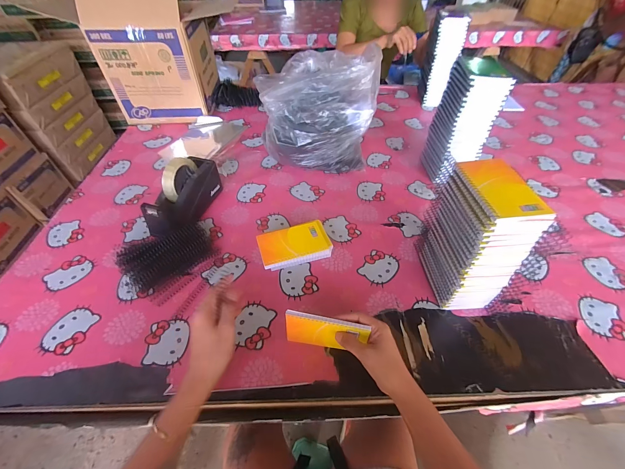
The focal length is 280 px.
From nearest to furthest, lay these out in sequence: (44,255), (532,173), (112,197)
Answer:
(44,255) → (112,197) → (532,173)

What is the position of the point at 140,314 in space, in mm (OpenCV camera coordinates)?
(-317, 148, 515)

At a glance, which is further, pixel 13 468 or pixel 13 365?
pixel 13 468

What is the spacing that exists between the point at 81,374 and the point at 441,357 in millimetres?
583

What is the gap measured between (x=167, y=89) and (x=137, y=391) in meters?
0.911

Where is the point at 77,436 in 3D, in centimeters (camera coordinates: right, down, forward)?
(-94.2, 80.6, 111.6)

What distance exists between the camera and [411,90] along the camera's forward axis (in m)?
1.216

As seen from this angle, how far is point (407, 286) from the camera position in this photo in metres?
0.554

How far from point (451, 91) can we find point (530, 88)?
93.8cm

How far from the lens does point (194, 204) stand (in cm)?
63.4

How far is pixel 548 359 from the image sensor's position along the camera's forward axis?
468 millimetres

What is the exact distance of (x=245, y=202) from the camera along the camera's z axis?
0.723m

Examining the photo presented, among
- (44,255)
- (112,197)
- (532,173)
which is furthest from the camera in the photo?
(532,173)

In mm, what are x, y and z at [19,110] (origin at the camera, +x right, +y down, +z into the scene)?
(-1761, -746, 1677)

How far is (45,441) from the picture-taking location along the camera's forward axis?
3.667ft

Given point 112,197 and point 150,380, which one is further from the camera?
point 112,197

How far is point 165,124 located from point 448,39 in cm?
102.8

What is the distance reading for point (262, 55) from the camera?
205.3cm

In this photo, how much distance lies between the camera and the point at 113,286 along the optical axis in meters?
0.550

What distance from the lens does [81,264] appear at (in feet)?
1.947

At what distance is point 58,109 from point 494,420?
3087 millimetres

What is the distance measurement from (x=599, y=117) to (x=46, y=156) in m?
2.921

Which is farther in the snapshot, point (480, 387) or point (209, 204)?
point (209, 204)
